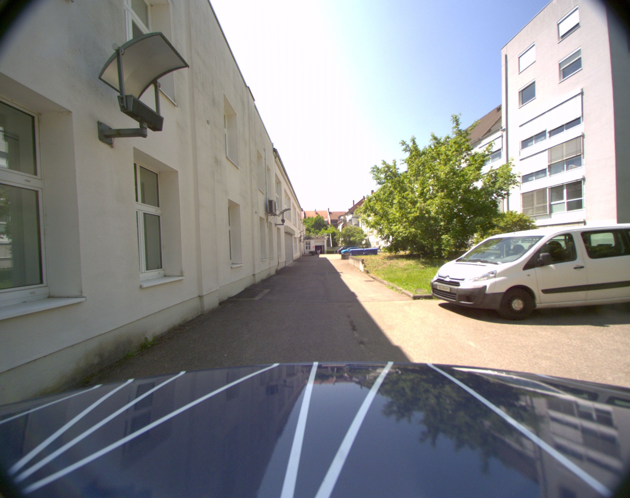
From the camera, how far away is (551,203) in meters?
18.0

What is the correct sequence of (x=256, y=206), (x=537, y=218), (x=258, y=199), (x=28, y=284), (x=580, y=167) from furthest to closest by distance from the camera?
(x=537, y=218), (x=580, y=167), (x=258, y=199), (x=256, y=206), (x=28, y=284)

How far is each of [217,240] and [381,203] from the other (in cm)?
1345

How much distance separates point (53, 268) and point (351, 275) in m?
10.5

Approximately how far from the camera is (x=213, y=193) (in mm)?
6302

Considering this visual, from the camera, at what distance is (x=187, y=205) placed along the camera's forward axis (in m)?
5.05

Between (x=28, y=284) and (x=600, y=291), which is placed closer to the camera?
(x=28, y=284)

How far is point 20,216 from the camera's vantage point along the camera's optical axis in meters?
2.71

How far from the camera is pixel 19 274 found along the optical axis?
2.70 meters

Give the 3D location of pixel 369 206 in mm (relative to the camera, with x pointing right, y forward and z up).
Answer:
(3898, 16110, 3252)

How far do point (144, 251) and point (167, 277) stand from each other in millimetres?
677

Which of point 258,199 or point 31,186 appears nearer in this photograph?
point 31,186

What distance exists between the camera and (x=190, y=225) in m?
5.17

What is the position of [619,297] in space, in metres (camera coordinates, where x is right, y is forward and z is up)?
(6.20, 4.51, -0.95)

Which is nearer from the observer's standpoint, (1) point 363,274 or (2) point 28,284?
(2) point 28,284

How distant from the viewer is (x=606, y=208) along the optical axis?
14747mm

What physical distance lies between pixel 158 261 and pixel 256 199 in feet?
20.9

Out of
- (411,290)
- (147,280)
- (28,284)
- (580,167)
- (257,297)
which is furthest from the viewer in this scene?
(580,167)

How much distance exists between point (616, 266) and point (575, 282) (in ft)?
3.16

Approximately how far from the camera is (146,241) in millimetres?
4690

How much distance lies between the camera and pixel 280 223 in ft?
59.7

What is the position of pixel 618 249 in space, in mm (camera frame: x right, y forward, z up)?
(6674, 4883, 55)

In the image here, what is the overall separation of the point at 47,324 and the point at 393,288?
26.0 feet
